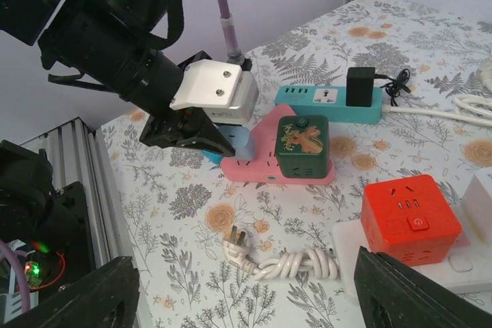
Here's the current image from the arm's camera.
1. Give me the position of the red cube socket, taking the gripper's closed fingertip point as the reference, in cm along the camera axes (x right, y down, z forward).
[12.9, 1.3, 13.7]
